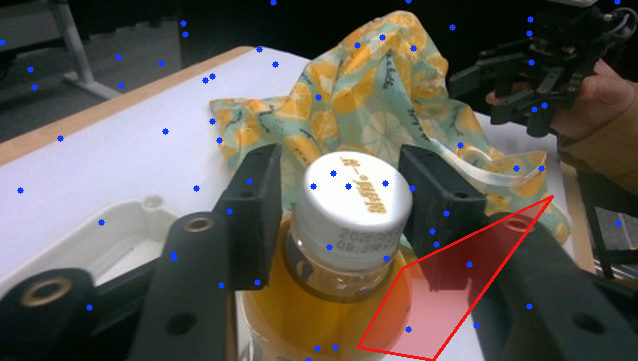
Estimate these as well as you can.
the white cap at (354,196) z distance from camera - 88 millimeters
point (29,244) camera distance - 242 millimeters
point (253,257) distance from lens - 80 millimeters
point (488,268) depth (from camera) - 69 millimeters
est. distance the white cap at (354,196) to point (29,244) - 276 millimeters
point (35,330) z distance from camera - 50 millimeters
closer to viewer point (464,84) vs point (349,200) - point (349,200)
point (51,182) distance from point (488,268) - 351 millimeters
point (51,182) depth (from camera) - 288 millimeters
